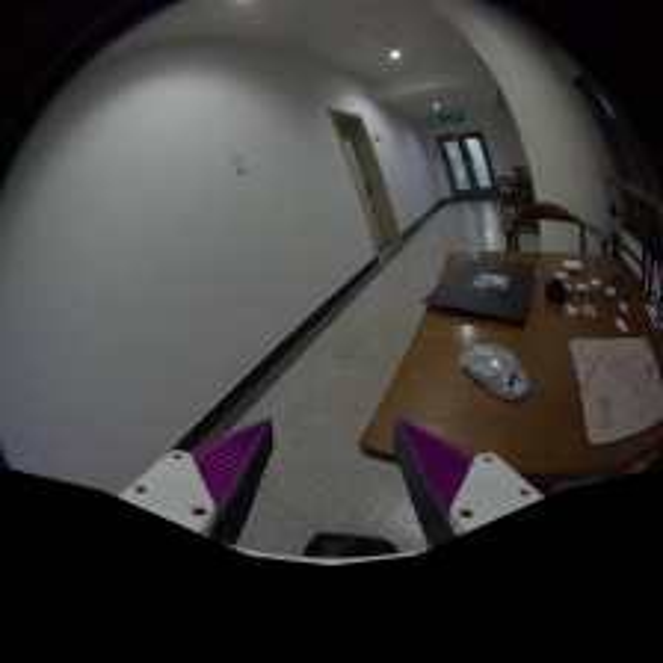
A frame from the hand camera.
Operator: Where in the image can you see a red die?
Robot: Not in view.
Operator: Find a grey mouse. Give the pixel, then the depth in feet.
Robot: [495, 371], 1.0 feet
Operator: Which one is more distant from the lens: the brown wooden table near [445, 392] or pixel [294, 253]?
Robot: pixel [294, 253]
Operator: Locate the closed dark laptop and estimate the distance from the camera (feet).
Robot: [483, 288], 1.7 feet
